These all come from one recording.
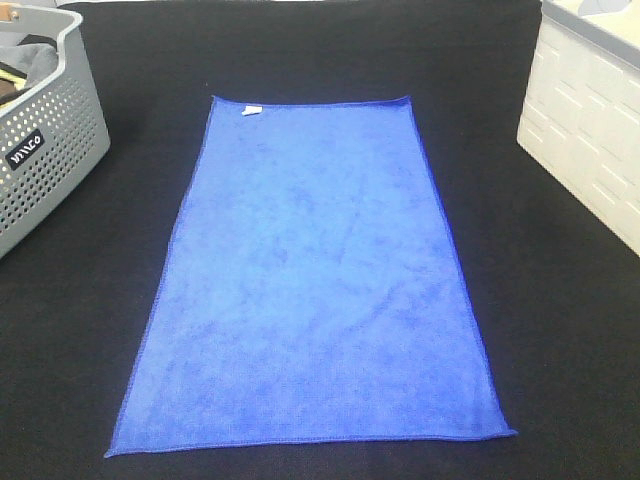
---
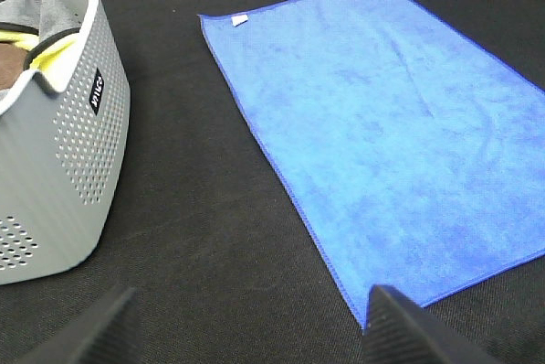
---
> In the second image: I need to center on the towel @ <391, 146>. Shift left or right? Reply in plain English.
Relative to my fingers, the towel @ <391, 146> is on my right.
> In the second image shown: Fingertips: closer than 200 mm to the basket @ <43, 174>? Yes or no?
No.
